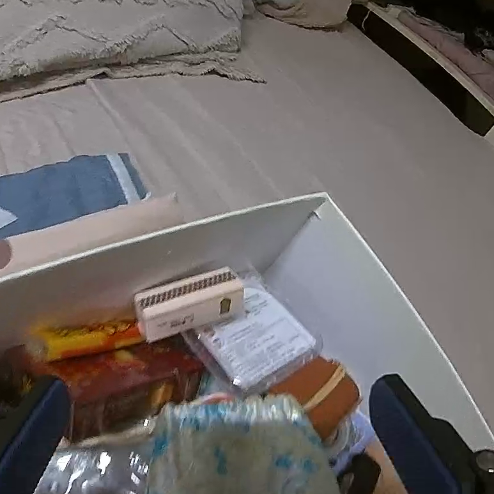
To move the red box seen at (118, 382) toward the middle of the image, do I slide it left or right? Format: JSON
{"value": "right"}
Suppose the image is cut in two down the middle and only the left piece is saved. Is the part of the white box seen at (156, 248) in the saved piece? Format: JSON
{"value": "yes"}
